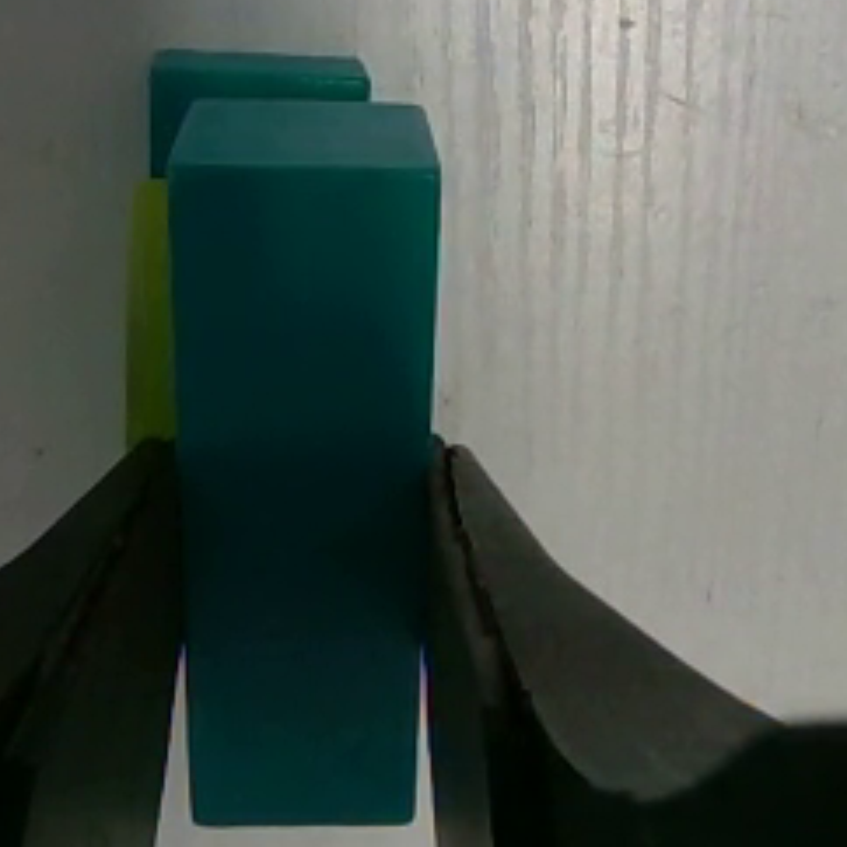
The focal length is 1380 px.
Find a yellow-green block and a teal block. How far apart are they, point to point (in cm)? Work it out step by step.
Yellow-green block: pixel (141, 320), depth: about 15.9 cm
Teal block: pixel (306, 204), depth: about 12.5 cm
Gap in the image plane: about 2.3 cm
Depth gap = 15.9 - 12.5 = 3.4 cm
Distance = sqrt(gap in the image plane^2 + depth gap^2) = sqrt(2.3^2 + 3.4^2) = 4.1 cm
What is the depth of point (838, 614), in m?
0.199
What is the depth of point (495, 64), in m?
0.168
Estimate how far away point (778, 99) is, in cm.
17.1
